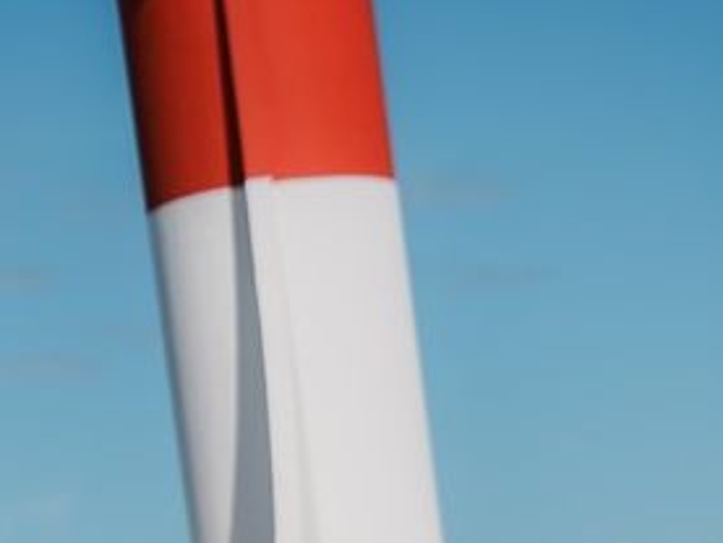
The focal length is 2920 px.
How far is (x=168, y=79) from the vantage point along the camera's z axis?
31.1ft

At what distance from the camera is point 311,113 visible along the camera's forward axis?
9382mm

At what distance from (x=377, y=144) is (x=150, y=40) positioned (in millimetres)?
821

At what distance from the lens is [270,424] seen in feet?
30.2

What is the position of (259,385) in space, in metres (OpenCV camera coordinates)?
(-0.32, 0.36, 9.26)

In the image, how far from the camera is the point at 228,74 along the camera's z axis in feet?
30.6

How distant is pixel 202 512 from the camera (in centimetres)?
942

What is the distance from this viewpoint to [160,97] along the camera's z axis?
31.2 ft

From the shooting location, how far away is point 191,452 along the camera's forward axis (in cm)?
945

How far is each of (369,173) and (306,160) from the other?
0.27 metres

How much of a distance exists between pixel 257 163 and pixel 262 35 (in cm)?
44

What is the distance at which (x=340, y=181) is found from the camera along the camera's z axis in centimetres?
939

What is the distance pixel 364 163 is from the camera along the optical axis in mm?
9486

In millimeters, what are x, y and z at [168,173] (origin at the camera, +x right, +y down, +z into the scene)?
(-628, -318, 9482)

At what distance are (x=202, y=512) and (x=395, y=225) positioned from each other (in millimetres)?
1131

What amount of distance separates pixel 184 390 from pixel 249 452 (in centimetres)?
33

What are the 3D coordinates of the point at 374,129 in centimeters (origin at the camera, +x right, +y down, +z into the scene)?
(4, -47, 960)
